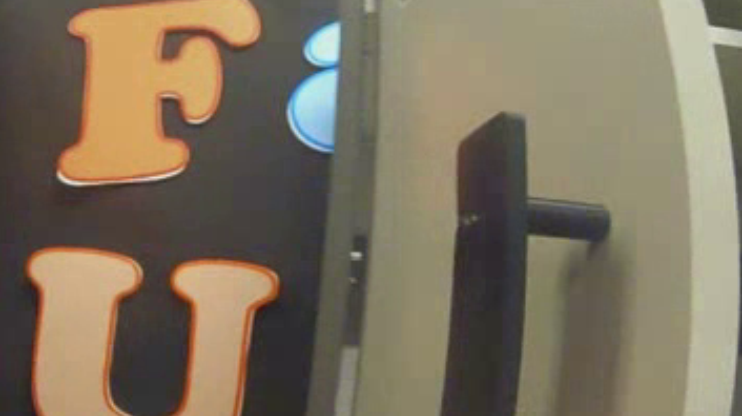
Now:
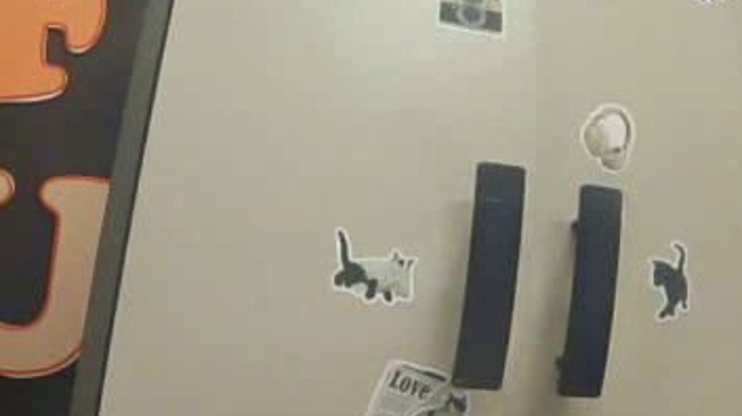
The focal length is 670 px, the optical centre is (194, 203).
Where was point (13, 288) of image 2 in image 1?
[148, 382]
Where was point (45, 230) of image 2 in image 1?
[180, 319]
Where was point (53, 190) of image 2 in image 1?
[185, 276]
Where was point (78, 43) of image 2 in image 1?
[196, 112]
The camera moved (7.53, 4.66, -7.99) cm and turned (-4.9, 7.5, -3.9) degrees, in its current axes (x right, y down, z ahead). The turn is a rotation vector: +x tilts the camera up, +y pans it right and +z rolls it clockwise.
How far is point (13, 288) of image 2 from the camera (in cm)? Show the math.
Same point in image 1: (148, 382)
Lens distortion: too large to triangulate
Depth ≈ 92.1 cm
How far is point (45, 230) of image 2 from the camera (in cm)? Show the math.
Same point in image 1: (180, 319)
Lens distortion: too large to triangulate
Depth ≈ 92.8 cm
